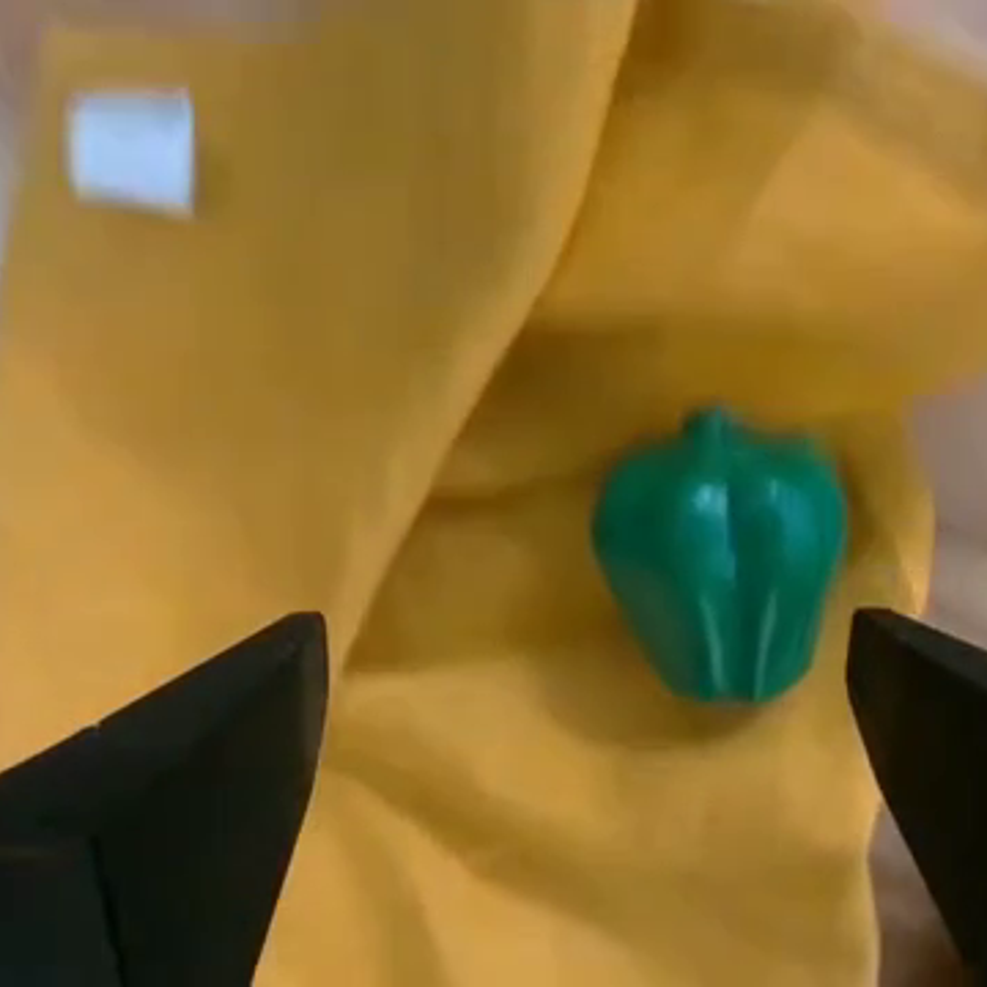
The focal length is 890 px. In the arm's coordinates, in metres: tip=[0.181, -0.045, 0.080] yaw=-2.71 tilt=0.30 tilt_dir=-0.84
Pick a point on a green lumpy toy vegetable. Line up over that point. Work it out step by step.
Green lumpy toy vegetable: pixel (719, 511)
Going straight down, the gripper lands at: (601, 567)
Error right in the image ≈ 0.021 m
Error up in the image ≈ 0.012 m
Image right, in the arm's axes = (cos(yaw), sin(yaw)) = (cos(-2.71), sin(-2.71)) = (-0.908, -0.418)
Image up, in the arm's axes = (-sin(yaw), cos(yaw)) = (0.418, -0.908)
Move = error right × image right + error up × image up = 0.021 × (-0.908, -0.418) + 0.012 × (0.418, -0.908) = (-0.014, -0.020) m
Goal = tip + move = (0.181, -0.045) + (-0.014, -0.020) = (0.167, -0.065) m
Distance to move = √((-0.014)² + (-0.020)²) = 0.024 m
Already lined up (within 0.02 m)? 0.024 ≥ 0.02, so no
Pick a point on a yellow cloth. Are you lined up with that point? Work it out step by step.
Yellow cloth: pixel (585, 215)
Going straight down, the gripper lands at: (601, 567)
Error right in the image ≈ -0.003 m
Error up in the image ≈ 0.066 m
Image right, in the arm's axes = (cos(yaw), sin(yaw)) = (cos(-2.71), sin(-2.71)) = (-0.908, -0.418)
Image up, in the arm's axes = (-sin(yaw), cos(yaw)) = (0.418, -0.908)
Move = error right × image right + error up × image up = -0.003 × (-0.908, -0.418) + 0.066 × (0.418, -0.908) = (0.030, -0.059) m
Goal = tip + move = (0.181, -0.045) + (0.030, -0.059) = (0.211, -0.104) m
Distance to move = √(0.030² + (-0.059)²) = 0.066 m
Lined up (within 0.02 m)? 0.066 ≥ 0.02, so no
